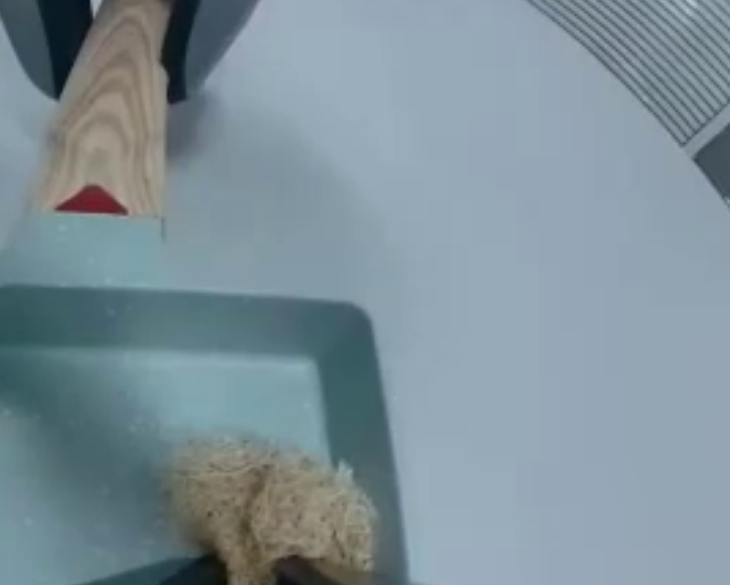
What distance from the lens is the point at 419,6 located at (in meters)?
0.37

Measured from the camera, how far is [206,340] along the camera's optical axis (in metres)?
0.11

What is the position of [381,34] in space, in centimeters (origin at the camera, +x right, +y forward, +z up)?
(1.9, 29.9, 19.2)

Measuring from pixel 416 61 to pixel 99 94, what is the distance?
0.25 m

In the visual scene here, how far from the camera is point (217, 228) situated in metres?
0.15

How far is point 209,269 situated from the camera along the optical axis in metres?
0.14

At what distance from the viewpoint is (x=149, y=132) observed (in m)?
0.10

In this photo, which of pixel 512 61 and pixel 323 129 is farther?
pixel 512 61

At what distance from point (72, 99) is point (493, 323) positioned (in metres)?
0.17

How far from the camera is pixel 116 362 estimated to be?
4.12 inches

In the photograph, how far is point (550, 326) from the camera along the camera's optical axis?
19.4cm

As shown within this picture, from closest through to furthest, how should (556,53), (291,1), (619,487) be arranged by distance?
(619,487), (291,1), (556,53)

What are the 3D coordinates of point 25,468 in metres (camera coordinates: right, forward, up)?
(-0.089, 0.079, -0.045)

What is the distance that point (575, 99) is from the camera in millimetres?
394

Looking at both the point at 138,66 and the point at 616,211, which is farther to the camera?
the point at 616,211

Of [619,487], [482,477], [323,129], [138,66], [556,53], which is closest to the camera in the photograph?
[138,66]

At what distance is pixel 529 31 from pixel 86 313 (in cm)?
58.1

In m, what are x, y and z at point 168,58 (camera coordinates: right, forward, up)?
(-0.056, 0.112, 0.074)

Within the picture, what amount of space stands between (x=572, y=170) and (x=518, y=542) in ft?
0.83

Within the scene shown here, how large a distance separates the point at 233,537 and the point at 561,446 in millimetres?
133

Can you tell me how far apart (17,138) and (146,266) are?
12.0cm

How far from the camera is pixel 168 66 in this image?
11.3 centimetres

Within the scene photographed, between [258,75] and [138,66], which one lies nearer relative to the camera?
[138,66]
